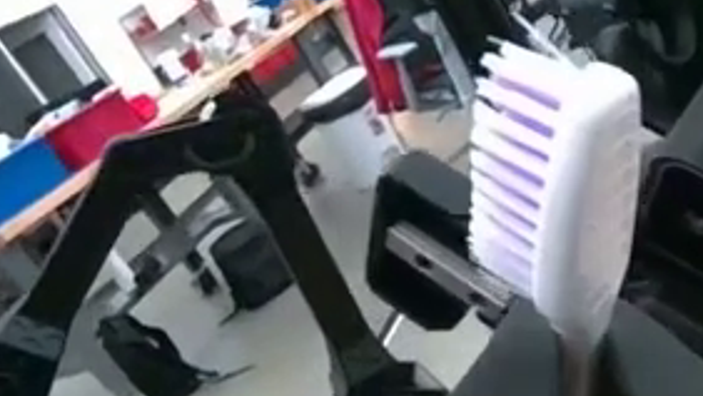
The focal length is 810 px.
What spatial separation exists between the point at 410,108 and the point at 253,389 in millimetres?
1442

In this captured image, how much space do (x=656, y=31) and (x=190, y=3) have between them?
4548 mm

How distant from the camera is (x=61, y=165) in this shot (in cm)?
354.1

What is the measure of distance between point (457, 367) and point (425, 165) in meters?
2.480

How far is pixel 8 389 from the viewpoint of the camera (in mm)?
557

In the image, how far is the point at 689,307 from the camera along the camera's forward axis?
197 mm

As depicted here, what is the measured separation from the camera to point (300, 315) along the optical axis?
3725 mm

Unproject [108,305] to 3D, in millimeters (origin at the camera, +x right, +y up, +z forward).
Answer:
(-1048, -475, 3844)

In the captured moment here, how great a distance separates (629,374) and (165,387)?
12.057ft

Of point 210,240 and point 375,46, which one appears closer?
point 375,46

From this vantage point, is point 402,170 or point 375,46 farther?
point 375,46

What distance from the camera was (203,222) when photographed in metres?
4.431

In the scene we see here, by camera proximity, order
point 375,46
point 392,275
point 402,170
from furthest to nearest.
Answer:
point 375,46 > point 392,275 > point 402,170

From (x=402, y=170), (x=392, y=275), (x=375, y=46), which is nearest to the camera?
(x=402, y=170)

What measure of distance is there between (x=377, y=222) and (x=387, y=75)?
3.661 m

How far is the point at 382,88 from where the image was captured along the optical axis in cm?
390.4

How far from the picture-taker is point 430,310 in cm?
25.5

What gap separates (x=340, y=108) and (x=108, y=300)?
152.4 centimetres

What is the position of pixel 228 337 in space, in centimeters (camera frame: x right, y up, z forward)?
(-55.8, -65.6, 398.1)

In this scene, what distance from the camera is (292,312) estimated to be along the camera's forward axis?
3.808 m

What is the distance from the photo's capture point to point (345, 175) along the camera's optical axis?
189.49 inches

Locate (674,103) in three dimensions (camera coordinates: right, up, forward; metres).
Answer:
(0.104, 0.031, 0.248)
